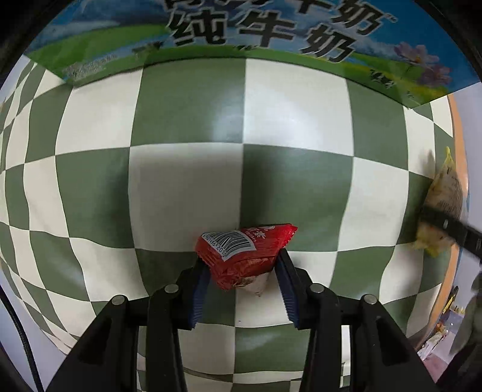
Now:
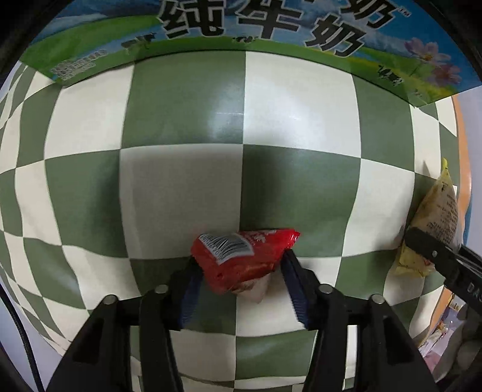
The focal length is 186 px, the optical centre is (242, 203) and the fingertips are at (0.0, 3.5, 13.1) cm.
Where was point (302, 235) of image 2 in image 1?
[299, 230]
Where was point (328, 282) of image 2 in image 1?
[319, 280]
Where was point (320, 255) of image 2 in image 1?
[317, 250]
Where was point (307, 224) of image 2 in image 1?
[304, 220]
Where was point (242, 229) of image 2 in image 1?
[242, 225]
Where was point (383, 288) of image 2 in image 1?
[380, 284]
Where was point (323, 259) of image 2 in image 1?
[320, 253]
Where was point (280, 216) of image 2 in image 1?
[279, 213]
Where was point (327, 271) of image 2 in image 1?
[323, 267]
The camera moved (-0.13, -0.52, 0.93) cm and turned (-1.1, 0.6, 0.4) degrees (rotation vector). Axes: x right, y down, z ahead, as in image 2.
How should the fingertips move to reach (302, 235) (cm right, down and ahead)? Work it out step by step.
Match in image 1: (299, 230)
Lens distortion: small
With the camera's turn undone = (299, 230) rotated by (1.1, -0.6, -0.4) degrees = (297, 226)
Shift in y = 226 - 235 = -9 px, too small to triangulate
Depth by eye ≈ 11.7 cm
Right of the camera ≈ 3.9 cm
Down from the camera ≈ 2.2 cm
Offset = (right, down, depth) - fingertips = (3.9, 2.2, 11.7) - (0.0, 3.5, 13.1) = (3.9, -1.3, -1.4) cm
Would closing now pinch that exact spot? maybe
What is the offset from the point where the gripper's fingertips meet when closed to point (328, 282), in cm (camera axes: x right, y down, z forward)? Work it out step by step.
Match in image 1: (319, 280)
Lens distortion: too large to triangulate
Depth by eye ≈ 12.5 cm
Right of the camera ≈ 6.7 cm
Down from the camera ≈ 6.2 cm
Offset = (right, down, depth) - fingertips = (6.7, 6.2, 12.5) - (0.0, 3.5, 13.1) = (6.7, 2.7, -0.6) cm
Would closing now pinch that exact spot? no
